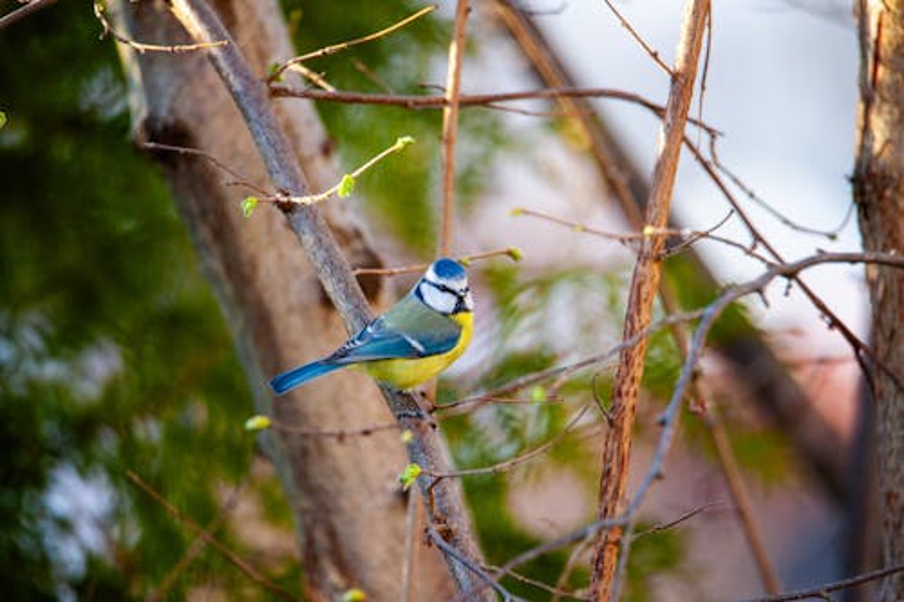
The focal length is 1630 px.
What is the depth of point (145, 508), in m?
1.064
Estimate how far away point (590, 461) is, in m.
1.153
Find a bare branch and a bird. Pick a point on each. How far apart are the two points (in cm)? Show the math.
Bare branch: at (472, 98), depth ≈ 81.7 cm
Bird: at (404, 335), depth ≈ 83.7 cm
Offset across the image ≈ 12.4 cm
Depth offset = 83.7 - 81.7 = 2.0 cm
Distance = √(offset across the image² + depth offset²) = √(12.4² + 2.0²) = 12.6 cm
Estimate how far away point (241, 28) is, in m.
0.908
